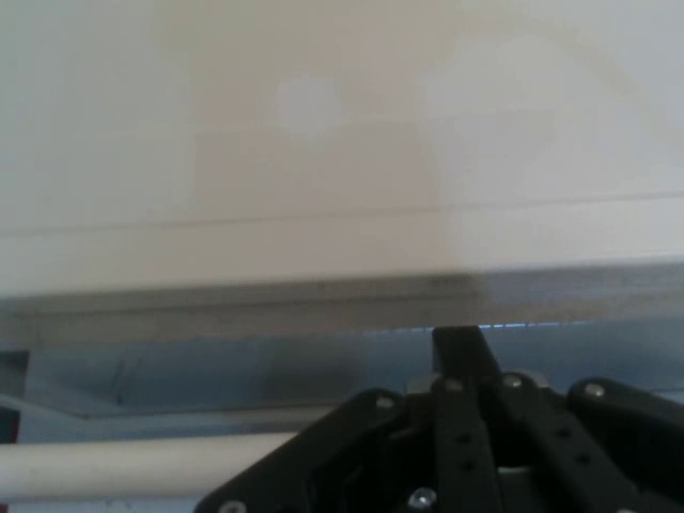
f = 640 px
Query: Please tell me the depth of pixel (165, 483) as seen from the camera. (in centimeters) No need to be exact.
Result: Approximately 17 centimeters.
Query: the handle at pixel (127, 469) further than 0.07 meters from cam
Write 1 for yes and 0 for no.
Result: 1
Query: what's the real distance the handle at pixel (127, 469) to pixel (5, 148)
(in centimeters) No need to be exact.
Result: Close to 10 centimeters.
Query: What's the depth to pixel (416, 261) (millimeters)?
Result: Roughly 180 millimeters.
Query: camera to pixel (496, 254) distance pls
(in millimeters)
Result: I'd estimate 179 millimeters.
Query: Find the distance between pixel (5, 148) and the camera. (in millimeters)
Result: Pixel (5, 148) sits about 198 millimeters away.
